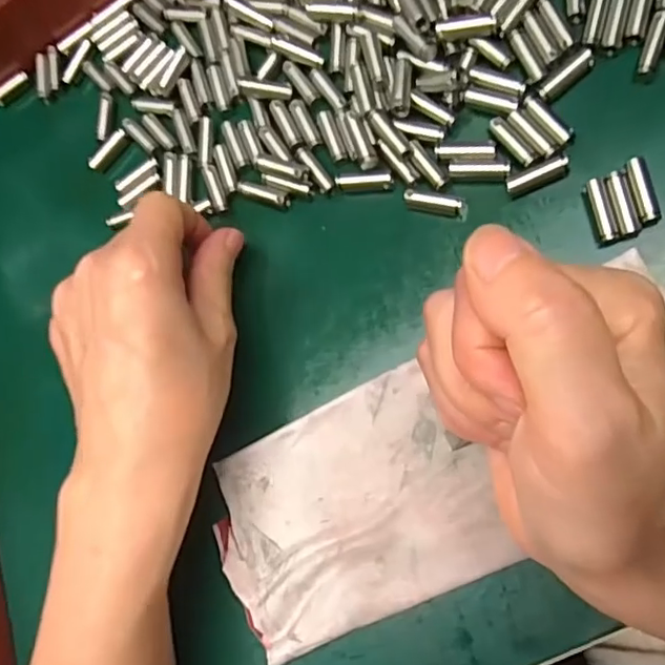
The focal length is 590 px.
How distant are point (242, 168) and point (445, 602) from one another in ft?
0.685

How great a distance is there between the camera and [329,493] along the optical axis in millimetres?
242

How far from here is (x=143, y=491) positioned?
207 mm

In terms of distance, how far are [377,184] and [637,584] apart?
0.181 m

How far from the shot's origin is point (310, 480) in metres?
0.245

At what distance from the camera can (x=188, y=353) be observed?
219 millimetres

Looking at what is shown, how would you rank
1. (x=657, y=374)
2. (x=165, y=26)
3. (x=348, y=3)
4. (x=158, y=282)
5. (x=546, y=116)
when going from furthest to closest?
(x=165, y=26) > (x=348, y=3) > (x=546, y=116) > (x=158, y=282) > (x=657, y=374)

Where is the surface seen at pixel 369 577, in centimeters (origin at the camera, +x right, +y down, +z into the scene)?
(1.5, 9.8, 23.1)

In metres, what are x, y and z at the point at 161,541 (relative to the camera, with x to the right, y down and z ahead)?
(-0.060, 0.074, 0.208)

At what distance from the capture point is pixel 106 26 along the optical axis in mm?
323

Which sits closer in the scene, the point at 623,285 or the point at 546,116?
the point at 623,285

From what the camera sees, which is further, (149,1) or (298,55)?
(149,1)

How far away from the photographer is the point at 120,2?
1.055 feet

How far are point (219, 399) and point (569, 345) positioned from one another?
150 millimetres

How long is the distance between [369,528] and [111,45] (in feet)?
0.900

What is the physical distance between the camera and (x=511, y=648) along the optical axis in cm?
21.2

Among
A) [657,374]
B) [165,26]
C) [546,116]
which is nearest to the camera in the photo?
[657,374]

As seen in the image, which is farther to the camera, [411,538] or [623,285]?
[411,538]

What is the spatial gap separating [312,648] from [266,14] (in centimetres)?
28.3

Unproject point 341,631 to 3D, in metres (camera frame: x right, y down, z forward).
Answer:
(0.004, 0.117, 0.226)

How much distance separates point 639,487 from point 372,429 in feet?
0.425

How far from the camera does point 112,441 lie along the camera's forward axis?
0.696 ft

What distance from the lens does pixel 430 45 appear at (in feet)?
0.830
